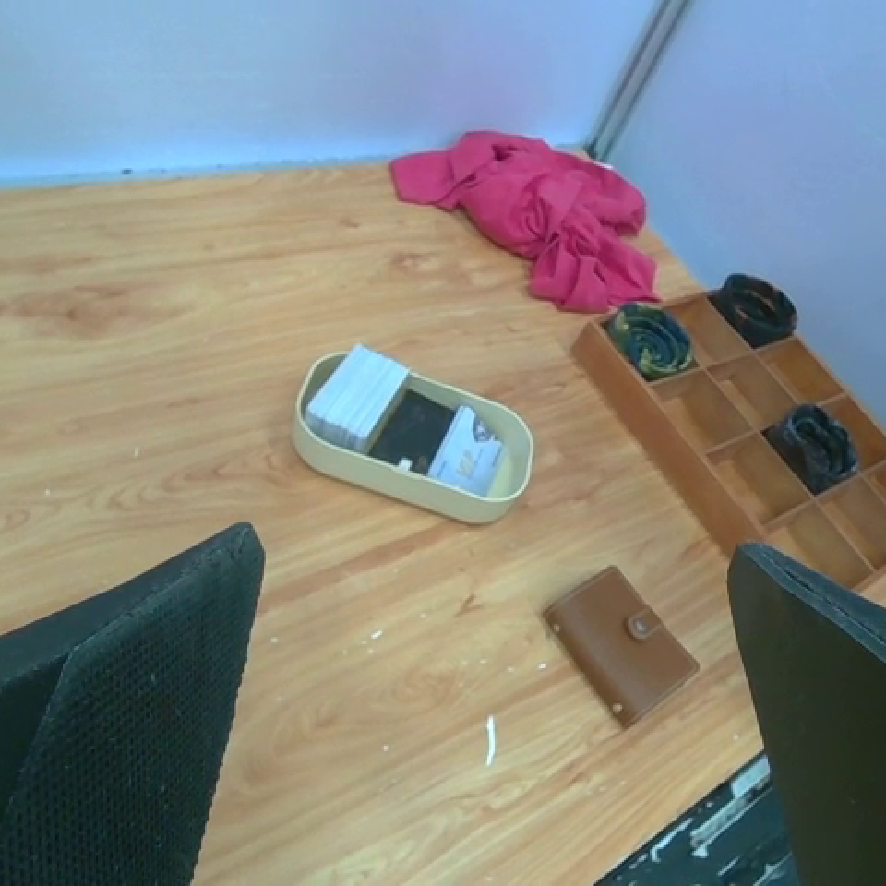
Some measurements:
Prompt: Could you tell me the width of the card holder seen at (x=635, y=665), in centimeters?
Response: 10.3cm

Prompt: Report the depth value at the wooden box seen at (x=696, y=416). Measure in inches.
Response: 31.3in

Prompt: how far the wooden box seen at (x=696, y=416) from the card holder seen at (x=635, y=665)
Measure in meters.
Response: 0.294m

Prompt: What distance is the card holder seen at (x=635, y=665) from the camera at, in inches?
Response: 23.5in

